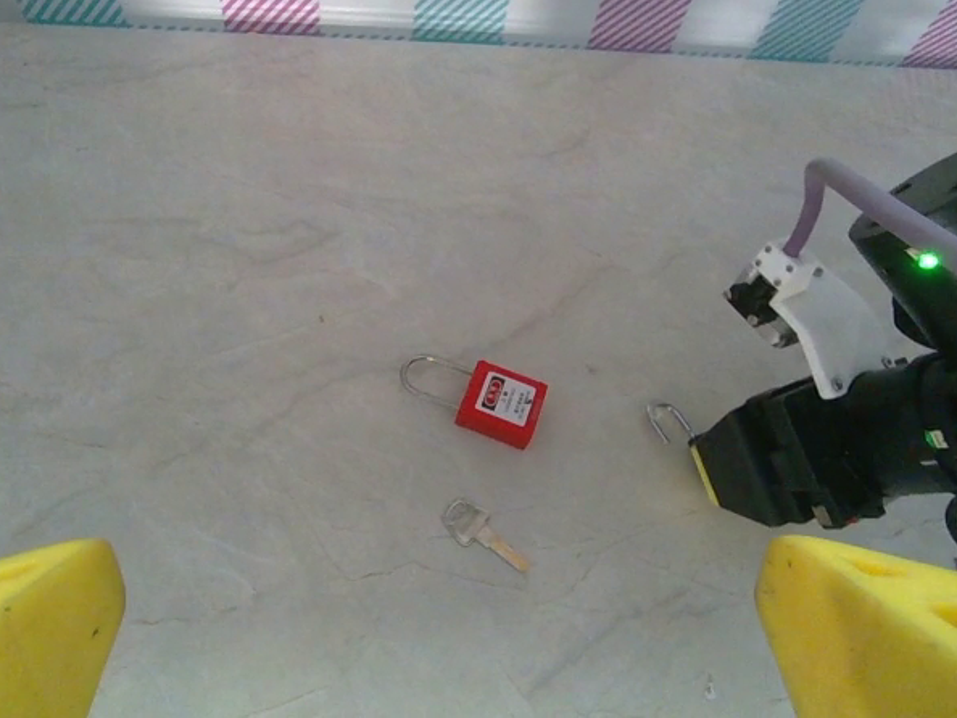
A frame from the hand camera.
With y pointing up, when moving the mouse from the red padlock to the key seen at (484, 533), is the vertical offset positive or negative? Negative.
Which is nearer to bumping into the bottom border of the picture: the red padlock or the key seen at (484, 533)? The key.
